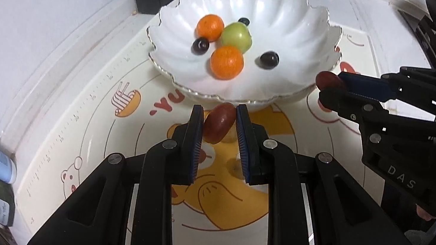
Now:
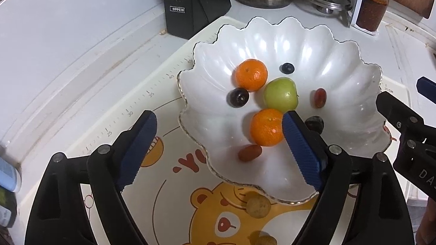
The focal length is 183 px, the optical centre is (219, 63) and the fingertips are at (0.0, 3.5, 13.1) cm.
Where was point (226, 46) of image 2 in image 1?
[186, 7]
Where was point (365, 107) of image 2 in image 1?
[317, 42]
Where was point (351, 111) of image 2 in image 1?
[305, 46]
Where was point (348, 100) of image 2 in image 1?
[301, 39]
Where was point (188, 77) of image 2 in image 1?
[156, 30]
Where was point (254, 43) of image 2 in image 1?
[211, 3]
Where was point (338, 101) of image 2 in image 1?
[292, 41]
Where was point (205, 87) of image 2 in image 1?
[171, 37]
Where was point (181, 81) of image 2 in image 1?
[150, 32]
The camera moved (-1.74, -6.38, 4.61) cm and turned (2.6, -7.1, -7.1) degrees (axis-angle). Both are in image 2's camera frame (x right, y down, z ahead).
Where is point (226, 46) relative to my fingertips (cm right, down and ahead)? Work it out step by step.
Same point in image 1: (186, 7)
Lens distortion: small
Without the rotation = (186, 7) rotated by (-2.6, 7.1, 7.1) degrees = (216, 14)
Disparity in y = 14 - 46 = -32 px
Pixels from centre = 14 - 63 = -49 px
Depth = (focal length × move down - pixels from centre × move ahead) / disparity = (183 × (-6.38) - (-49) × 4.61) / (-32) = (-1167.54 - (-225.89)) / (-32) = -941.65 / (-32) = 29.4 cm
Right of the camera = (x - centre x) × depth / focal length = (226 - 219) × 29.4 / 183 = 1.1 cm
Down from the camera = (y - centre y) × depth / focal length = (46 - 63) × 29.4 / 183 = -2.7 cm
Offset = (right, down, depth) - fingertips = (1.1, -2.7, 29.4) - (0.0, 3.5, 13.1) = (1.1, -6.2, 16.3) cm
Would the fingertips close on that exact spot? no
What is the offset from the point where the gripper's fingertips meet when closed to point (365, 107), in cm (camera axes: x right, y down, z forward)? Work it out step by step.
Same point in image 1: (317, 42)
Lens distortion: too large to triangulate
Estimated depth ≈ 19.2 cm
Right of the camera ≈ 20.7 cm
Down from the camera ≈ 6.3 cm
Offset = (right, down, depth) - fingertips = (20.7, 6.3, 19.2) - (0.0, 3.5, 13.1) = (20.7, 2.8, 6.1) cm
Would the fingertips close on that exact spot? no
